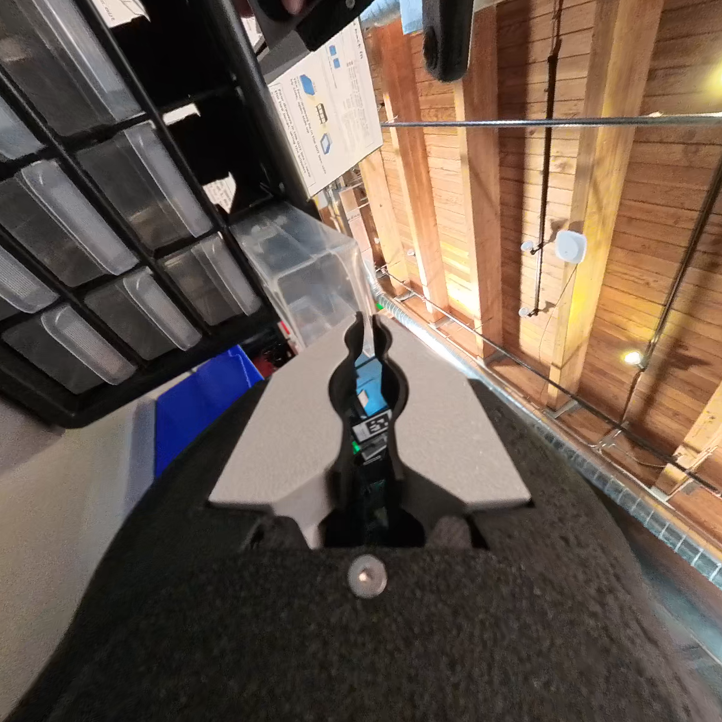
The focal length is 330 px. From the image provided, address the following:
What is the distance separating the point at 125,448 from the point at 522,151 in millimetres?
3738

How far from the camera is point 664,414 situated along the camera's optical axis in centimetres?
307.1

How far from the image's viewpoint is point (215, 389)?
33.7 cm

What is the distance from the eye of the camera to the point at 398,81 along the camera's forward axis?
352.3cm

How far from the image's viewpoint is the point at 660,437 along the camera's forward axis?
3256 millimetres

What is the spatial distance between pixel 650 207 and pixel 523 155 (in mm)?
1200

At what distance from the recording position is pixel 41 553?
173mm

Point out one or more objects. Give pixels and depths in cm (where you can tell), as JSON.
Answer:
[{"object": "black cabinet", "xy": [240, 99], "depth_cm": 17.4}, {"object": "clear plastic drawer", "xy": [303, 269]}]

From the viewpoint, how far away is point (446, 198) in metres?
4.243

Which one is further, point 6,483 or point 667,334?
point 667,334

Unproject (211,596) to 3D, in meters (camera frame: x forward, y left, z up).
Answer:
(0.049, 0.021, -0.034)

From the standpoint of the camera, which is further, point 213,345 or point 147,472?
point 147,472

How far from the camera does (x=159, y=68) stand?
0.639 feet

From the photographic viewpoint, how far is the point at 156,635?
0.046 meters

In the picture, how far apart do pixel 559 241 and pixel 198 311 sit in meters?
3.061

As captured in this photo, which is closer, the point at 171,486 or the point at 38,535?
the point at 171,486

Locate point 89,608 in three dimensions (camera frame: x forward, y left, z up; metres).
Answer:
(0.053, 0.041, -0.037)

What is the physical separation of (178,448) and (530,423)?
425.3 cm
